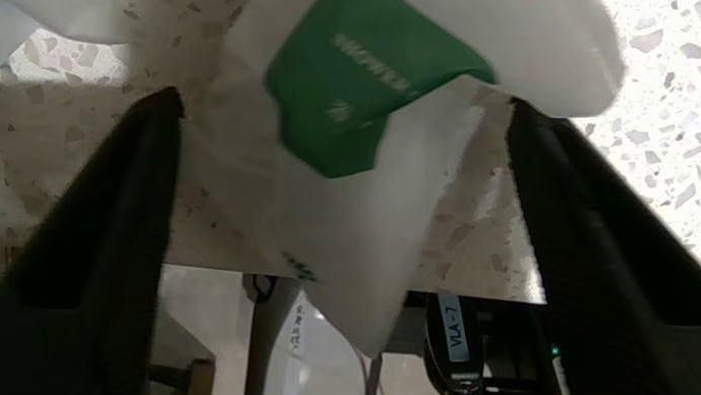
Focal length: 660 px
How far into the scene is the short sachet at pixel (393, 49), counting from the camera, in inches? about 4in
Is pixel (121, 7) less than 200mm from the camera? yes
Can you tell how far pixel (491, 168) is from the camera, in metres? about 0.14m
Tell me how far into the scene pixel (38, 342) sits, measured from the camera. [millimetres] about 74mm
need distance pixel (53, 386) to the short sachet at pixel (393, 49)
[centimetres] about 6cm
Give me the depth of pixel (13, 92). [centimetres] about 13cm
